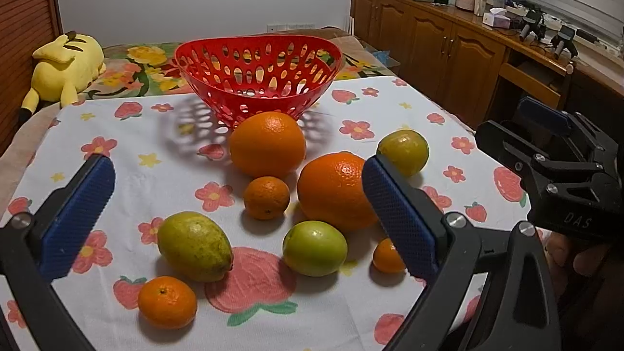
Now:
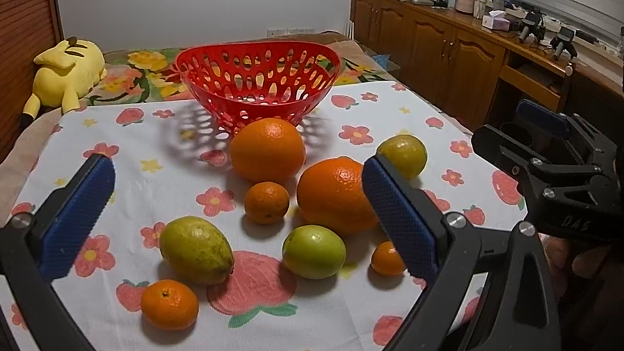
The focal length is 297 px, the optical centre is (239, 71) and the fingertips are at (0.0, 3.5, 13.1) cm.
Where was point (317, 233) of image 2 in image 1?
[318, 229]
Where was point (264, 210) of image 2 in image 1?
[263, 206]
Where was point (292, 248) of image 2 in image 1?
[292, 244]
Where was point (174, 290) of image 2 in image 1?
[172, 287]
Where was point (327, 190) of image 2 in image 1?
[328, 185]
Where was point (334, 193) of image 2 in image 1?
[335, 188]
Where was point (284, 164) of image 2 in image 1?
[284, 158]
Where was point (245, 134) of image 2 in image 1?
[245, 127]
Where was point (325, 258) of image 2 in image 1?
[325, 255]
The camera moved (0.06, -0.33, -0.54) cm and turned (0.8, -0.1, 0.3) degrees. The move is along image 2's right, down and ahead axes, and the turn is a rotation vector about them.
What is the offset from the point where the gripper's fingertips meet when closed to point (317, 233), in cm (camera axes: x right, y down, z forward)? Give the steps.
In image 1: (318, 229)
Lens distortion: too large to triangulate
Depth by eye ≈ 21.4 cm
Right of the camera ≈ 6.5 cm
Down from the camera ≈ 13.5 cm
From the fingertips = (right, down, depth) − fingertips = (6.5, 13.5, 21.4) − (0.0, 3.5, 13.1) = (6.5, 10.0, 8.3) cm
Would the fingertips close on that exact spot? no
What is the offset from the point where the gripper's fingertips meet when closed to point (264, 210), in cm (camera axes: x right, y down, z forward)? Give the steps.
In image 1: (263, 206)
Lens distortion: small
Without the rotation = (263, 206) rotated by (-0.8, 0.1, -0.3) degrees = (264, 211)
Parallax in y = 211 − 210 = 1 px, too small to triangulate
Depth by eye ≈ 26.2 cm
Right of the camera ≈ 2.4 cm
Down from the camera ≈ 13.4 cm
From the fingertips = (right, down, depth) − fingertips = (2.4, 13.4, 26.2) − (0.0, 3.5, 13.1) = (2.4, 9.9, 13.1) cm
Would the fingertips close on that exact spot? no
